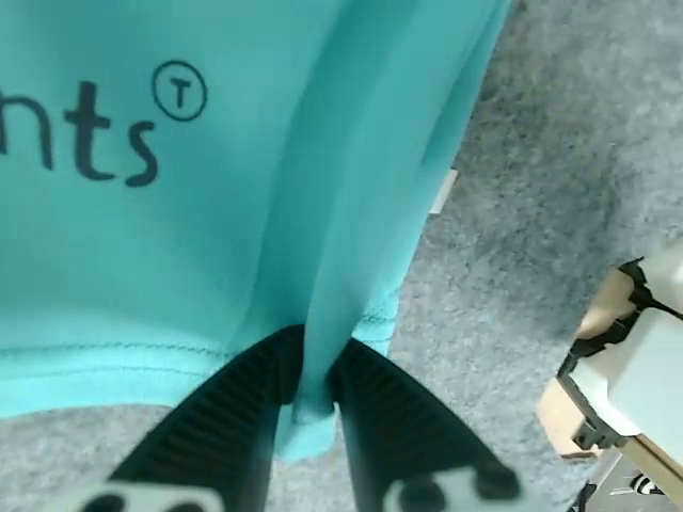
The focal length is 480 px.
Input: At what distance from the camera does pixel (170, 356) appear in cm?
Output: 12.4
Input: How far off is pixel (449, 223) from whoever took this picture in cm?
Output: 15.0
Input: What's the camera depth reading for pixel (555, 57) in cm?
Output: 13.8
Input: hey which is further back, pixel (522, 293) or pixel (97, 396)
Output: pixel (522, 293)
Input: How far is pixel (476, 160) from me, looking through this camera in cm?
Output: 14.3
